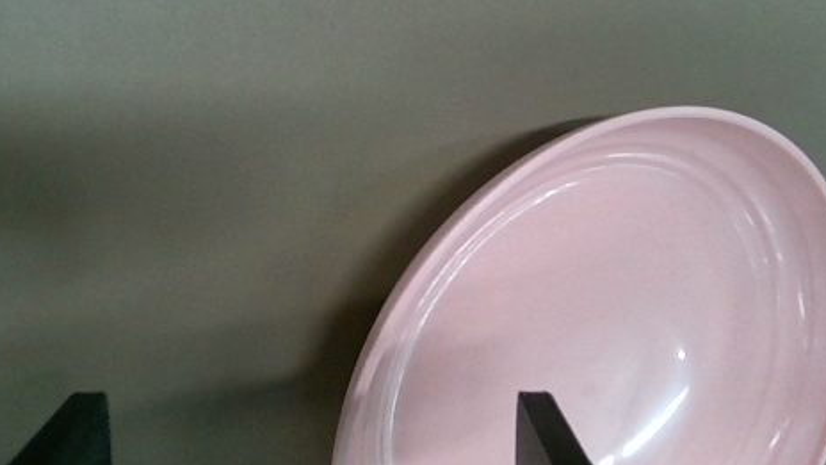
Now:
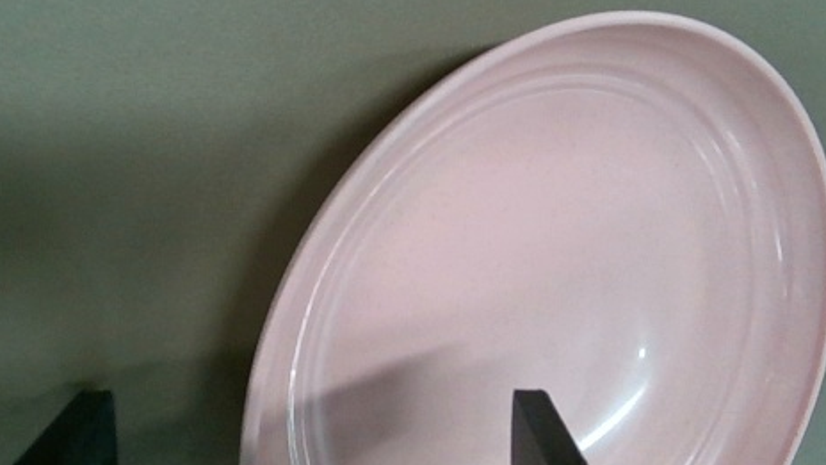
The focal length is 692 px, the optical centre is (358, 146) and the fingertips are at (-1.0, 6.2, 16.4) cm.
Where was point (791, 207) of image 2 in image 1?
[813, 270]
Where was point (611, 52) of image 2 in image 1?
[653, 135]
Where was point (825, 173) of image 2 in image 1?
out of view
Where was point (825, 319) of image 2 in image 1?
out of view
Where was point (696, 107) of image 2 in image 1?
[728, 178]
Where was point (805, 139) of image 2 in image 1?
out of view
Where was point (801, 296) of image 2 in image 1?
[822, 346]
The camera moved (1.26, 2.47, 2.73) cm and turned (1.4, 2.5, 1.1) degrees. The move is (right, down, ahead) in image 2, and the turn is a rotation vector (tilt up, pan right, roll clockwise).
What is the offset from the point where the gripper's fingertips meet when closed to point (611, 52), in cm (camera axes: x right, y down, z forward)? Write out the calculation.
Match in image 1: (653, 135)
Lens distortion: small
Corrected for the turn = (653, 135) rotated by (-1.4, -2.5, -1.1) degrees = (618, 147)
Parallax in y = 147 − 52 = 95 px
Pixels from centre = 147 − 146 = 1 px
Depth = (focal length × move down − pixels from centre × move ahead) ÷ parallax = (692 × 2.47 − 1 × 2.73) ÷ 95 = (1709.24 − 2.73) ÷ 95 = 1706.51 ÷ 95 = 18.0 cm
Right of the camera = (x − centre x) × depth ÷ focal length = (611 − 358) × 18.0 ÷ 692 = 6.6 cm
Down from the camera = (y − centre y) × depth ÷ focal length = (52 − 146) × 18.0 ÷ 692 = -2.4 cm
From the fingertips = (right, down, depth) − fingertips = (6.6, -2.4, 18.0) − (-1.0, 6.2, 16.4) = (7.6, -8.6, 1.6) cm
Is that point where the fingertips would close? no
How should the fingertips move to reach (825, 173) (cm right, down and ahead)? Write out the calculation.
Match in image 1: out of view, so can't triangulate
Depth ≈ 20.5 cm
Right of the camera ≈ 14.0 cm
Down from the camera ≈ 0.8 cm
From the fingertips = (right, down, depth) − fingertips = (14.0, 0.8, 20.5) − (-1.0, 6.2, 16.4) = (15.0, -5.4, 4.1) cm
Is that point where the fingertips would close? no
